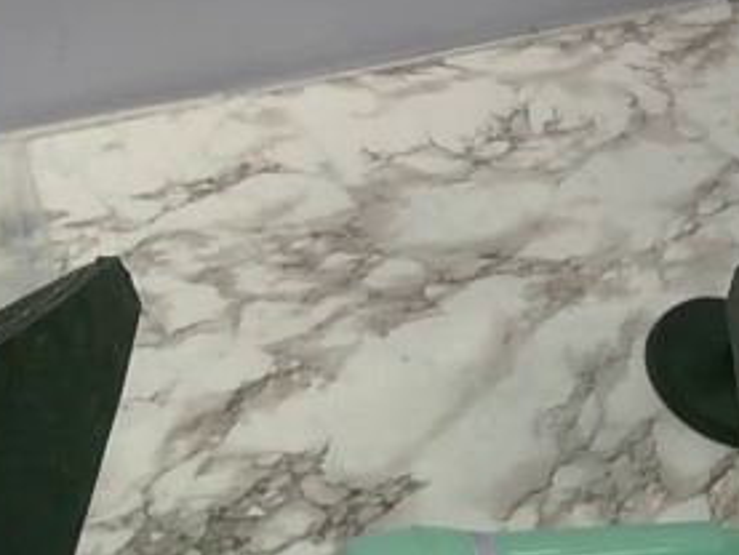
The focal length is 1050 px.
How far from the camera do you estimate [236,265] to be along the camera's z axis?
2.162ft

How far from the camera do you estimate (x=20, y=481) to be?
11.9 centimetres

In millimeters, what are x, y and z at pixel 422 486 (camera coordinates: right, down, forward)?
(30, 112, 578)

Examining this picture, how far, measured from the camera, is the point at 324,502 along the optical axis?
56.4 centimetres

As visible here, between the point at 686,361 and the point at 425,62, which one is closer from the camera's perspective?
the point at 686,361

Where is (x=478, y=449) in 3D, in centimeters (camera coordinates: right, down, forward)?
(6.3, 9.6, 59.8)

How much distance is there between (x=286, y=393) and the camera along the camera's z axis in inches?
23.79

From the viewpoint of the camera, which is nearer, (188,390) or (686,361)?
(188,390)

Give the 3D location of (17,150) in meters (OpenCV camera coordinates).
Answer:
(-0.225, -0.083, 0.693)

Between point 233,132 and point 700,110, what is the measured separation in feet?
1.275

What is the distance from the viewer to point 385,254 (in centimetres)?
68.5

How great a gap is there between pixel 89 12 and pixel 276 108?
0.151 m

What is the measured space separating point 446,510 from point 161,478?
0.149m

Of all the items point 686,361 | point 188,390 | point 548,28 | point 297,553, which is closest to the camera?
point 297,553

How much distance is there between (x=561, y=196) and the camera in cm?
75.0

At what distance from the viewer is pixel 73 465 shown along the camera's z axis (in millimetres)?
134

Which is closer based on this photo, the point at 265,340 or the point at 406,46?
the point at 265,340

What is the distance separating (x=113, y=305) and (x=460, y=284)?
53.6cm

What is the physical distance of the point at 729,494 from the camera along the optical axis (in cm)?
60.1

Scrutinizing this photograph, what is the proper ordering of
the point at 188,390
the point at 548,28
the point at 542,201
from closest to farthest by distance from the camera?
1. the point at 188,390
2. the point at 542,201
3. the point at 548,28

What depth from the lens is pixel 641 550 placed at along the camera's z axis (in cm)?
53.6

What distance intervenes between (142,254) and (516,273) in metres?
0.237

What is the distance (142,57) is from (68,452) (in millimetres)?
619
